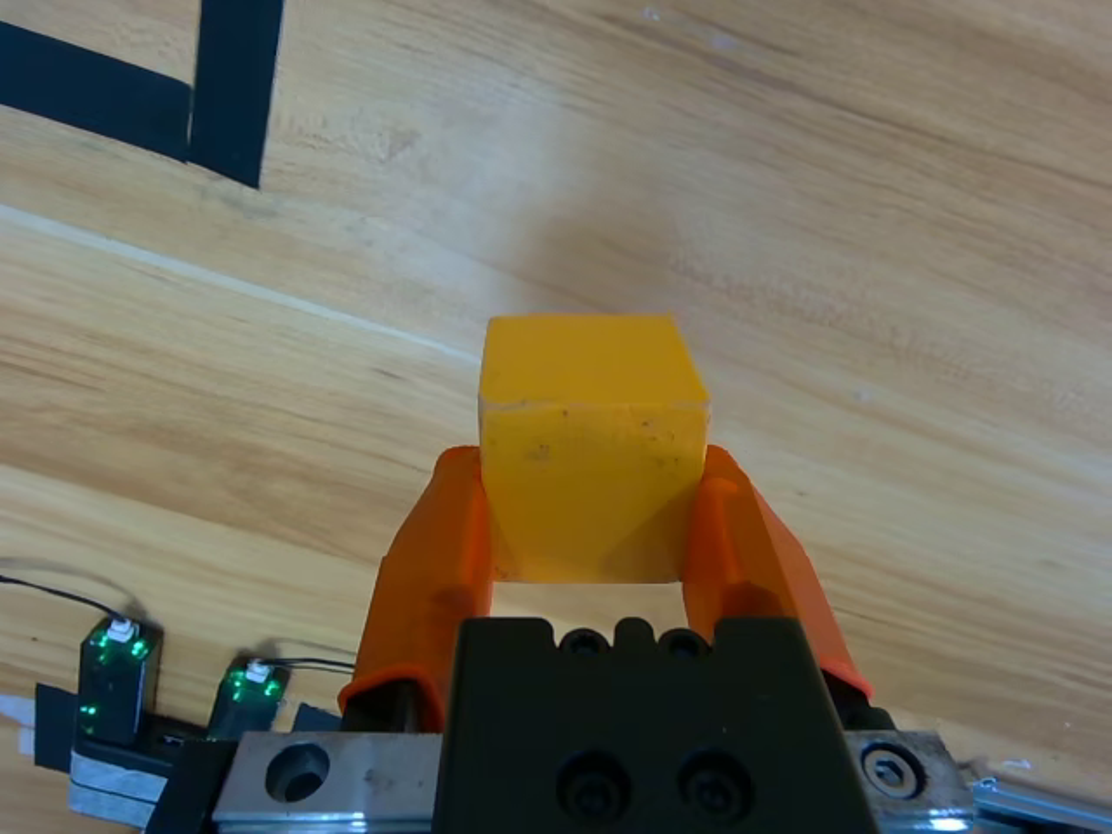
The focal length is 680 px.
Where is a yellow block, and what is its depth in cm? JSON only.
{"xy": [593, 400], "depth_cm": 12.1}
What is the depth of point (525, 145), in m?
0.18
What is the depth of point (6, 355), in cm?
21.1
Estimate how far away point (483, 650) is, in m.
0.08
